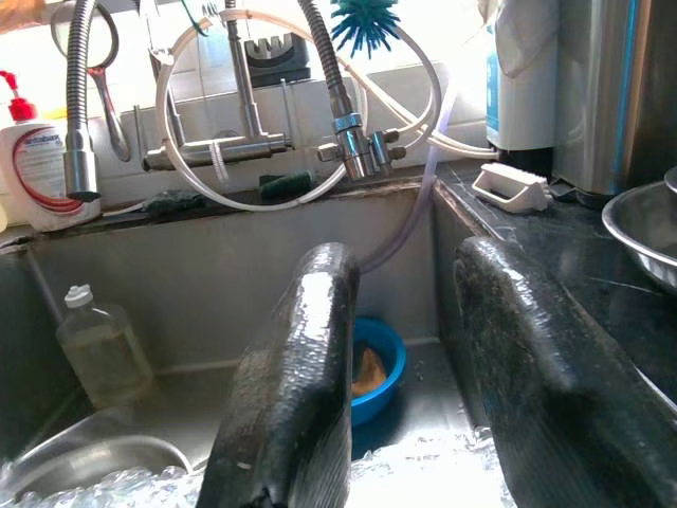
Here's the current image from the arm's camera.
Compared with the spot at 288,156, is the spot at 497,159 farther from the camera?
nope

Compared with the spot at 522,29, is the spot at 596,68 farther from the camera?
nope

Compared with the spot at 363,137, is the spot at 279,185 farther from the camera?
yep

Estimate the true distance between the spot at 497,159 and the spot at 522,29. I need it in centimeters. Reply in plain English.
It's about 13 cm.

For the log: distance between the spot at 232,238 and the spot at 288,156, in centimeters? Reply in plain English.
Roughly 12 cm in a straight line.

For this image, determine the depth of the spot at 232,238. I need it in centimeters. Reply in plain English.
Roughly 51 cm.

What is the true 3D distance from the spot at 279,185 to the spot at 596,68, in centimeters? Reply in plain English.
I get 32 cm.

